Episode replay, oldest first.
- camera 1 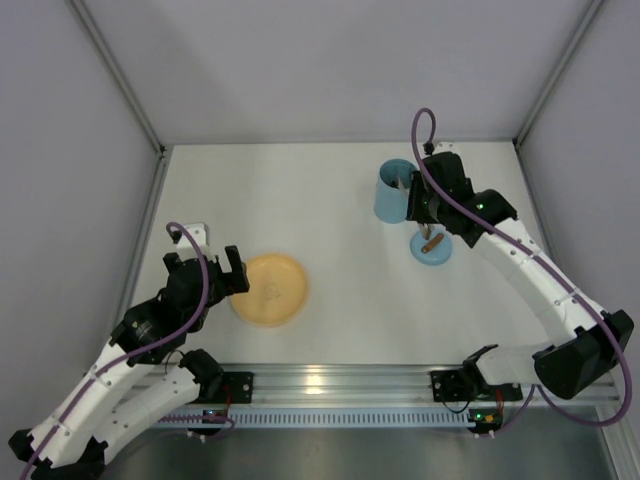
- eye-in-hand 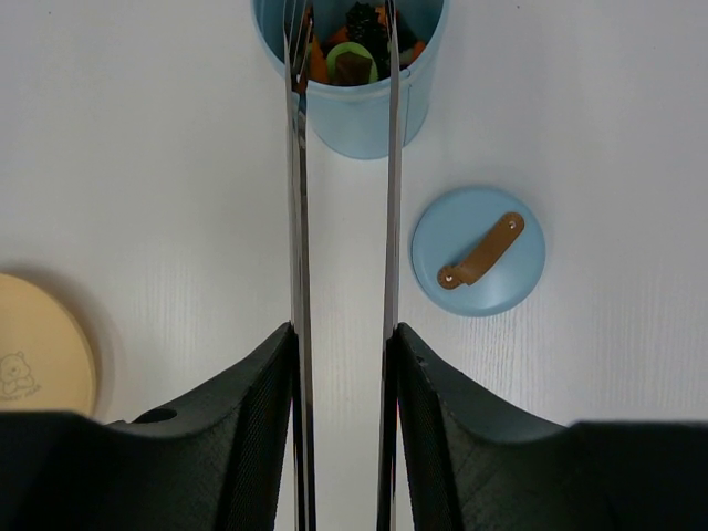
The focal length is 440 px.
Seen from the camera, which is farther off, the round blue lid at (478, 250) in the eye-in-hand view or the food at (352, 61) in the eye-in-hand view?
the round blue lid
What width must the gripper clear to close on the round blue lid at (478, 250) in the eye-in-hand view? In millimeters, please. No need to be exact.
roughly 106 mm
